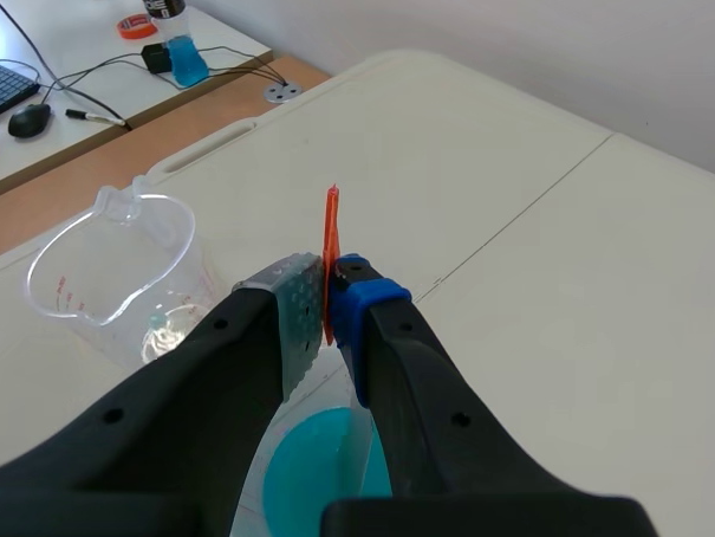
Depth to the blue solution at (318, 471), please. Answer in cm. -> 23 centimeters
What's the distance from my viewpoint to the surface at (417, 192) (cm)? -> 38 centimeters
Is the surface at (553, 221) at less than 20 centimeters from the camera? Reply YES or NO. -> NO
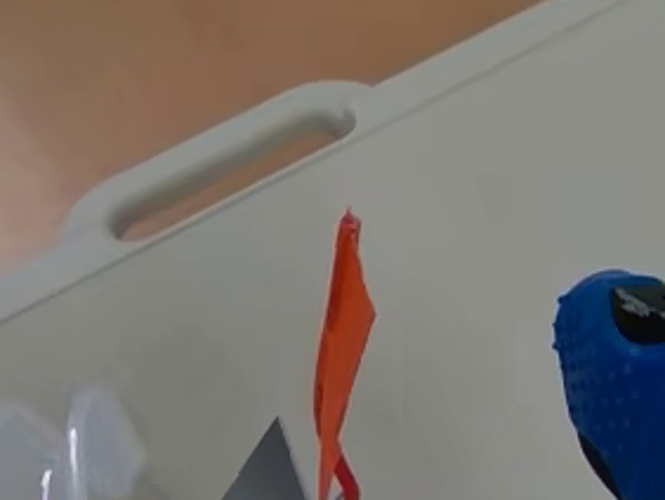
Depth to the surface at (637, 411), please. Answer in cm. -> 10 centimeters
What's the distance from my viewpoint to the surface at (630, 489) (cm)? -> 10 centimeters
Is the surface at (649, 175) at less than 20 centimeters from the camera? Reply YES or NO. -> NO
